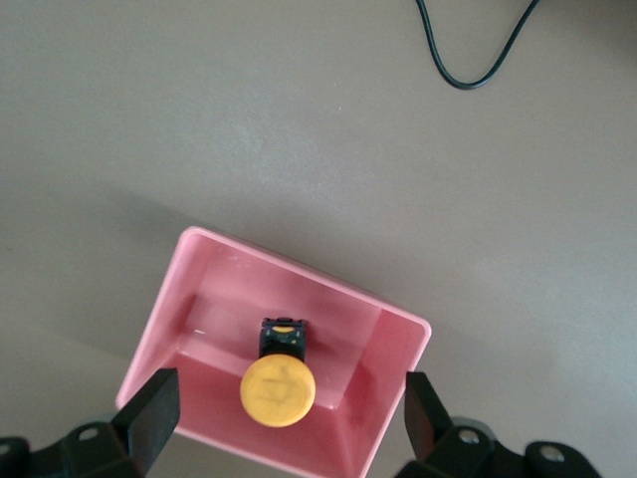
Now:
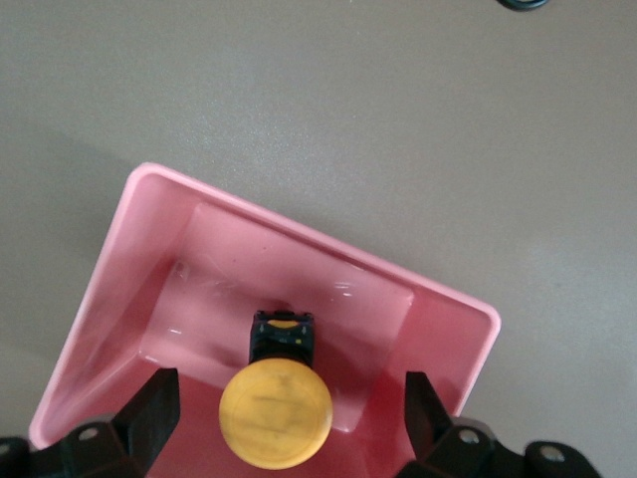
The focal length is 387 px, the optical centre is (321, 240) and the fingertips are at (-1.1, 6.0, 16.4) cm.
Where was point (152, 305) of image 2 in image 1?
[186, 314]
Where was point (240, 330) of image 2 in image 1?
[251, 331]
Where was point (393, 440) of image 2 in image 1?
[364, 414]
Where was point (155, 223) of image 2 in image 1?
[194, 262]
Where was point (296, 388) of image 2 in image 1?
[291, 374]
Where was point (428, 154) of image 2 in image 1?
[394, 199]
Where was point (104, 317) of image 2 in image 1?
[160, 327]
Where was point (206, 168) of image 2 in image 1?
[227, 211]
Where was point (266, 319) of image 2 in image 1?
[271, 325]
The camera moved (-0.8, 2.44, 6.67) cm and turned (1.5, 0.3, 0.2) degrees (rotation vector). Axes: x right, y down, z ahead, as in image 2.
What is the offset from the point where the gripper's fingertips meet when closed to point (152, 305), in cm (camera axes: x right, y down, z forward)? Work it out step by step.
Match in image 1: (186, 314)
Lens distortion: small
With the camera's turn undone = (186, 314) rotated by (-1.5, -0.3, -0.2) degrees = (183, 325)
Disparity in x = 183 − 152 = 31 px
Pixels from centre = 183 − 321 = -138 px
Depth = (focal length × move right − pixels from centre × move ahead) / disparity = (387 × (-0.8) − (-138) × 6.67) / 31 = (-309.6 − (-920.46)) / 31 = 610.86 / 31 = 19.7 cm
Right of the camera = (x − centre x) × depth / focal length = (152 − 321) × 19.7 / 387 = -8.6 cm
Down from the camera = (y − centre y) × depth / focal length = (305 − 240) × 19.7 / 387 = 3.3 cm
From the fingertips = (right, down, depth) − fingertips = (-8.6, 3.3, 19.7) − (-1.1, 6.0, 16.4) = (-7.5, -2.7, 3.3) cm
Between the fingers? no
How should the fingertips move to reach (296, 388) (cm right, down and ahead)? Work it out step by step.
Match in image 1: (291, 374)
Lens distortion: small
With the camera's turn undone = (291, 374) rotated by (-1.5, -0.3, -0.2) degrees = (289, 386)
Disparity in x = 289 − 296 = -7 px, too small to triangulate
Estimated depth ≈ 12.6 cm
Right of the camera = (x − centre x) × depth / focal length = (296 − 321) × 12.6 / 387 = -0.8 cm
Down from the camera = (y − centre y) × depth / focal length = (388 − 240) × 12.6 / 387 = 4.8 cm
From the fingertips = (right, down, depth) − fingertips = (-0.8, 4.8, 12.6) − (-1.1, 6.0, 16.4) = (0.3, -1.2, -3.8) cm
Between the fingers? maybe
